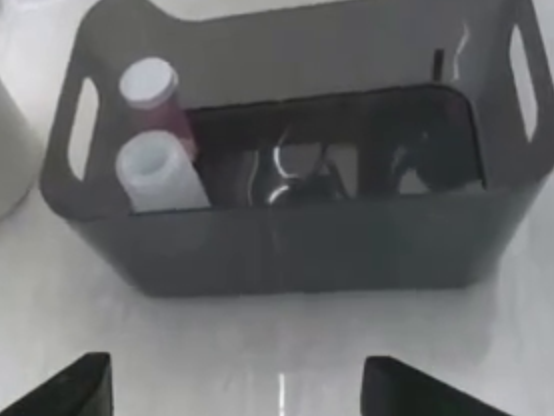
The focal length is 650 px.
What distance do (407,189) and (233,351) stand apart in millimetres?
118

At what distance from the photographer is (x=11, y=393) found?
0.304m

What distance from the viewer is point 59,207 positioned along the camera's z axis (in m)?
0.269

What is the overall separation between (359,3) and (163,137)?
0.116 metres

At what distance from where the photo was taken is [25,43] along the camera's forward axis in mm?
448

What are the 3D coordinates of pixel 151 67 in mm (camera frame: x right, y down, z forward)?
(-61, -67, 309)

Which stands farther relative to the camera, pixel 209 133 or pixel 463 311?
pixel 209 133

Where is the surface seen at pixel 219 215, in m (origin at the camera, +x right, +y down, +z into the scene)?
(-0.022, 0.003, 0.243)

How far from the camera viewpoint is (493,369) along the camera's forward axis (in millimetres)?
284

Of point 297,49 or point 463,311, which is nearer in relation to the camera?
point 463,311

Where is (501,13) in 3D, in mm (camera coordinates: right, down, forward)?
(96, -85, 310)

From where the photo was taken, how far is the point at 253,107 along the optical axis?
14.78 inches

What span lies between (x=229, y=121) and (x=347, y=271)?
13.0 centimetres

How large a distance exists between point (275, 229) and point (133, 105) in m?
0.103

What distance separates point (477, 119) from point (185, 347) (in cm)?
18.7

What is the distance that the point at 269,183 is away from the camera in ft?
1.138

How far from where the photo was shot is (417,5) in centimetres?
32.7

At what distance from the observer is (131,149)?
284mm

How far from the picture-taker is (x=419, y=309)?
0.993 feet

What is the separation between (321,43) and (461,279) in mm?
137

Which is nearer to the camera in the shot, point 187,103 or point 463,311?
point 463,311
